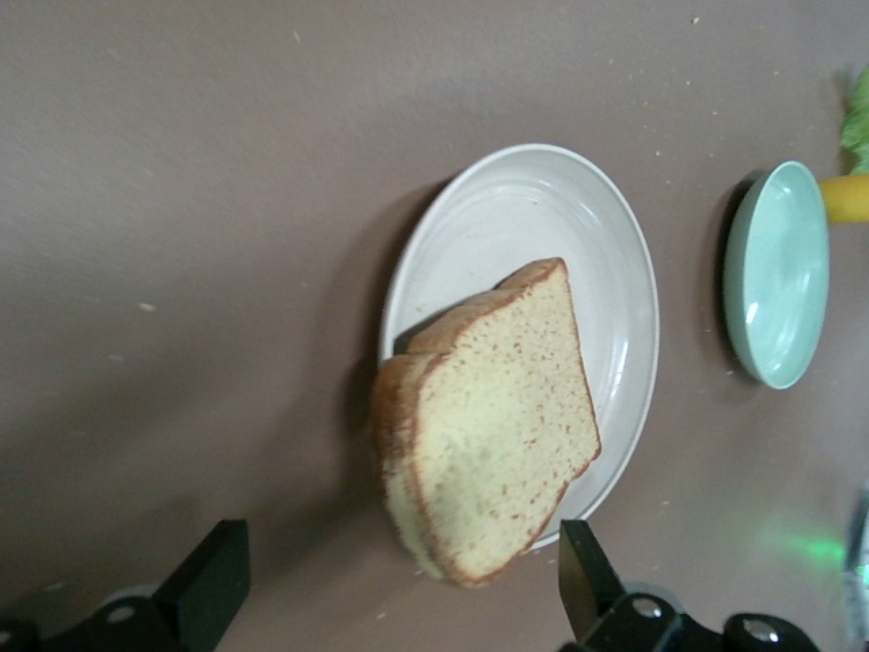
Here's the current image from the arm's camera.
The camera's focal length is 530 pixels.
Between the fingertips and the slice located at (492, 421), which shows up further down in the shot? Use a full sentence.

In the shot, the fingertips appear further down.

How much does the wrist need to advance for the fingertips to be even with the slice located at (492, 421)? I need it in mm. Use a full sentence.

The slice located at (492, 421) lies ahead of the gripper tips, along the gripper axis, by 63 millimeters.

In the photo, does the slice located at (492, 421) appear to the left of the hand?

no

